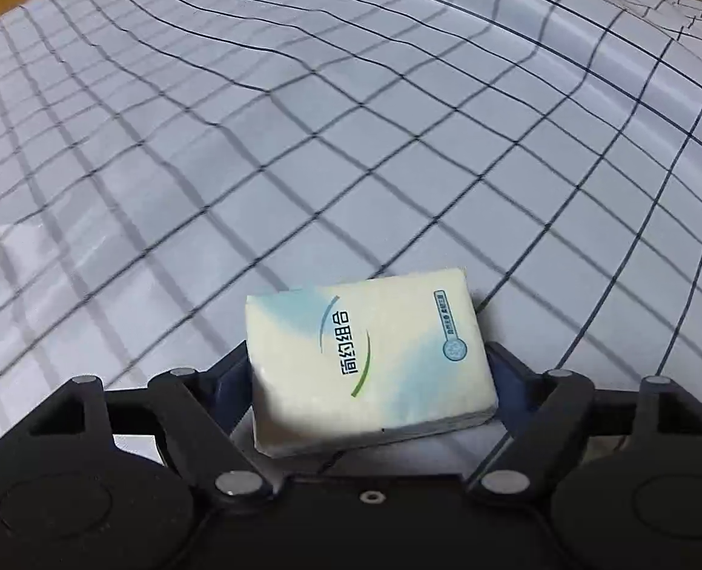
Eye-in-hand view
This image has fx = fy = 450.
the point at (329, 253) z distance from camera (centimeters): 18.7
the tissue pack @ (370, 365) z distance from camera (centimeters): 12.5
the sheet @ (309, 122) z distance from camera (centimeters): 22.5
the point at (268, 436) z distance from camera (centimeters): 12.3
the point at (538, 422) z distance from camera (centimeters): 7.9
